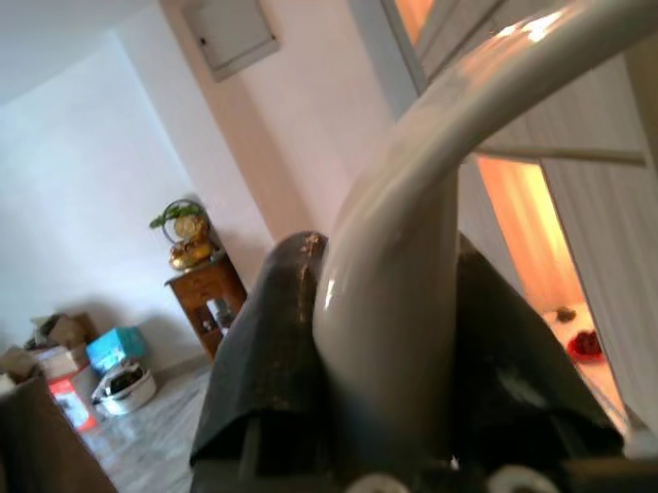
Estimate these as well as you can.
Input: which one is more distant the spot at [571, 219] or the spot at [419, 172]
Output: The spot at [571, 219]
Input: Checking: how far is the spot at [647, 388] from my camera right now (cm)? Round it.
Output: Approximately 81cm
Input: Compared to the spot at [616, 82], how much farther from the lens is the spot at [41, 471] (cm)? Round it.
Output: Approximately 22cm
